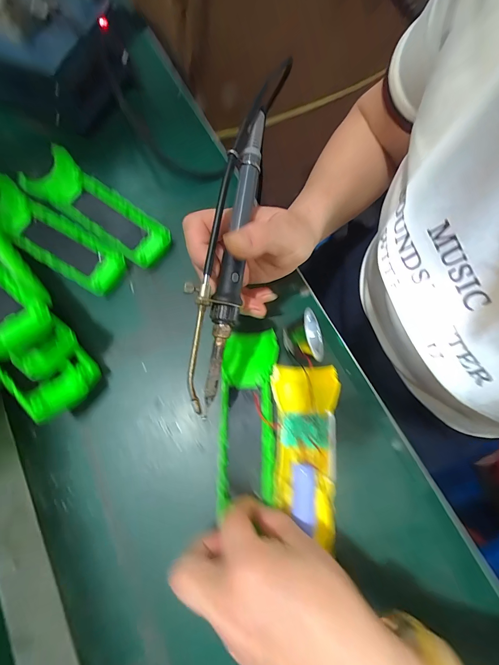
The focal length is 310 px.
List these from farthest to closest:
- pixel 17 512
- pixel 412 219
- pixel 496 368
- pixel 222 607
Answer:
pixel 17 512 → pixel 412 219 → pixel 496 368 → pixel 222 607

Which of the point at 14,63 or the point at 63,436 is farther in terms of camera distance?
the point at 14,63

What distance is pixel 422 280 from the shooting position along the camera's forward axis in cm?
22.5

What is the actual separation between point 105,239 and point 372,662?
34.8 centimetres

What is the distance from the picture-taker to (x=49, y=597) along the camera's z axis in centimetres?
23.7

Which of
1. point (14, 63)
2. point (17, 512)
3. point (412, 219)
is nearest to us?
point (412, 219)

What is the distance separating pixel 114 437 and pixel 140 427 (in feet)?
0.077

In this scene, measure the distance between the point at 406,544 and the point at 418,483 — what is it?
4.7cm

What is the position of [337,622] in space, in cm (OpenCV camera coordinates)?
(4.2, 14.0, 14.8)

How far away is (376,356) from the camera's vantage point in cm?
37.3

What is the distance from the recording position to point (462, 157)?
0.617 feet

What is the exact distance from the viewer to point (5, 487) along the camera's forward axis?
0.842 ft

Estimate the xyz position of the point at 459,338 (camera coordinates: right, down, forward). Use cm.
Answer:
(14.2, 0.4, 20.7)

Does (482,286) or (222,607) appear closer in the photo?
(222,607)

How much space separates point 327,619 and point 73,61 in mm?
496

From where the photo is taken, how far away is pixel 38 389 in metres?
0.248

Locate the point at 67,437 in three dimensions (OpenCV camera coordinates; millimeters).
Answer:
(-158, 91, 267)

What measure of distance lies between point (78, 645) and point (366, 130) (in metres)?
0.504

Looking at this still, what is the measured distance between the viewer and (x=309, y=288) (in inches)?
12.15

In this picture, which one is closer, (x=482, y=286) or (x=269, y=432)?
(x=482, y=286)

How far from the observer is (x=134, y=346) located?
295 millimetres

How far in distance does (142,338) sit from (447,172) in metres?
0.274

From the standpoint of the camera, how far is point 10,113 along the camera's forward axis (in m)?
0.391
